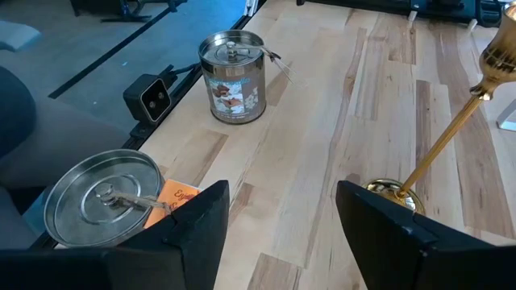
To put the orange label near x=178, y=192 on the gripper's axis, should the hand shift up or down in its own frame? Down.
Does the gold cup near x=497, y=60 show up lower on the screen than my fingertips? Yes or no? No.
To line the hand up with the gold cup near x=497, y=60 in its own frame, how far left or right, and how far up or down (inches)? Right 4.2 inches and up 2.0 inches.
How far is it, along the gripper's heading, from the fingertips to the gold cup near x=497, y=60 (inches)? 1.6 inches.
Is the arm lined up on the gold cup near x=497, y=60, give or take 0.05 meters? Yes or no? No.
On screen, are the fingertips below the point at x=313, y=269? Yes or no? No.
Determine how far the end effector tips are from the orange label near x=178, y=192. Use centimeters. 9.9 centimeters.
